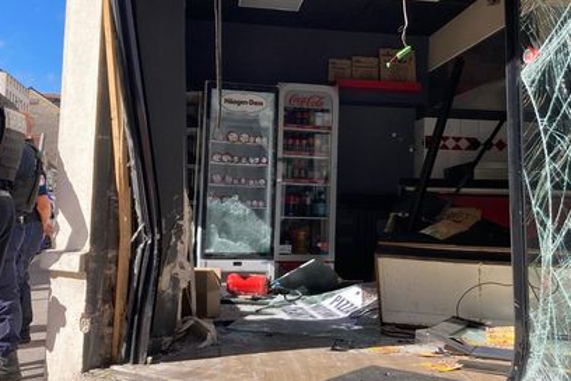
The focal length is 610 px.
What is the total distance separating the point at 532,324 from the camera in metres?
2.84

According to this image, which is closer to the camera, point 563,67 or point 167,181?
point 563,67

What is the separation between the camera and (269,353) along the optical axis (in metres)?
4.18

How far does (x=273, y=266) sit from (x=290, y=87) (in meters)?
2.24

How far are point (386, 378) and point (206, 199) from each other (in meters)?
4.38

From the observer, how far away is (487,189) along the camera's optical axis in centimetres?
746

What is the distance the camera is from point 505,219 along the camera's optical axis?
739 cm

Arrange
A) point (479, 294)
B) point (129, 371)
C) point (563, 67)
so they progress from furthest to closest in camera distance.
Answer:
point (479, 294), point (129, 371), point (563, 67)

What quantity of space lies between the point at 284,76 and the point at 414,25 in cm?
181

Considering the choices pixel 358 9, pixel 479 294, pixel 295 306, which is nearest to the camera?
pixel 479 294

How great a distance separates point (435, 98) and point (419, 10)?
141cm

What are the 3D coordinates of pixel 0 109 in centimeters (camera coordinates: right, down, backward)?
(-162, -46, -355)

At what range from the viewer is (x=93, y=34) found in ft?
12.0

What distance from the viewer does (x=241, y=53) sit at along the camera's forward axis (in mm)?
7971

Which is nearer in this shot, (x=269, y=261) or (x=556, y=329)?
(x=556, y=329)

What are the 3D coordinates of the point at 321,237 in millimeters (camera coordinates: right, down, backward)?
(463, 602, -7896)

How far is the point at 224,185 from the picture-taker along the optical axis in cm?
770

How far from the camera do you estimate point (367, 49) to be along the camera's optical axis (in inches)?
320

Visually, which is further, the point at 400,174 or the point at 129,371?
the point at 400,174

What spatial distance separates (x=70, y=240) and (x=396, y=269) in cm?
269

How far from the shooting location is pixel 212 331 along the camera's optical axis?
175 inches

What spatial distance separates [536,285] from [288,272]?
188 inches

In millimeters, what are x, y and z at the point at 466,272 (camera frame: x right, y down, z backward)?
(1516, 684, -5079)
